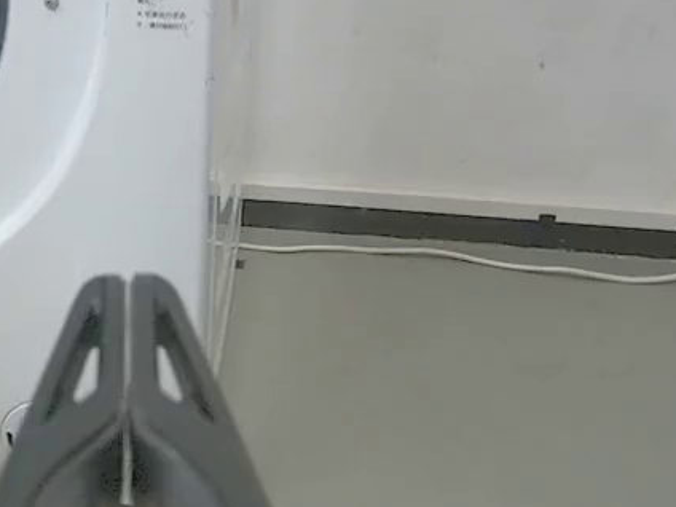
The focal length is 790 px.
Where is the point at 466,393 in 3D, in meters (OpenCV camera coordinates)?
(0.129, 0.147, 0.900)

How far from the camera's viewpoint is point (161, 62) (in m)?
0.447

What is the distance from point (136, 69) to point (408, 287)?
0.654 meters

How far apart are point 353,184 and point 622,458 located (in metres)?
0.457

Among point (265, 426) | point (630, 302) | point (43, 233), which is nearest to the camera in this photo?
point (43, 233)

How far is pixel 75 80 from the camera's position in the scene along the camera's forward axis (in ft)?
1.538

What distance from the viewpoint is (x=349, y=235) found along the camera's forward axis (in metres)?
1.133

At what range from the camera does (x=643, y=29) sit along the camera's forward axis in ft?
3.289

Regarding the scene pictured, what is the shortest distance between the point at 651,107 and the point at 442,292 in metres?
0.321

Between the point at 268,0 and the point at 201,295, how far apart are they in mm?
541

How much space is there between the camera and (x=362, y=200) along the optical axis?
1.108 m

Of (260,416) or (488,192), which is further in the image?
(488,192)

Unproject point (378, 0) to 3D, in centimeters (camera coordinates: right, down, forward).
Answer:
(4.4, -29.9, 97.1)

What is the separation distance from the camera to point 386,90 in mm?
1031

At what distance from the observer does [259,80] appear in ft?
3.322

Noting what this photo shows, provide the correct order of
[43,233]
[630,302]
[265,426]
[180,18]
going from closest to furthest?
[180,18]
[43,233]
[265,426]
[630,302]

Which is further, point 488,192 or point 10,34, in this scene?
point 488,192

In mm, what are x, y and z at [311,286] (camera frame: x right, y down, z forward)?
(-35, 41, 1036)

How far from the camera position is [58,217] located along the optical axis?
50.1 cm

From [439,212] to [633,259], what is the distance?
25.1 centimetres

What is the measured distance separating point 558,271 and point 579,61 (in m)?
0.265

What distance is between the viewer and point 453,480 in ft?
2.595

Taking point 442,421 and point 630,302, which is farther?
point 630,302
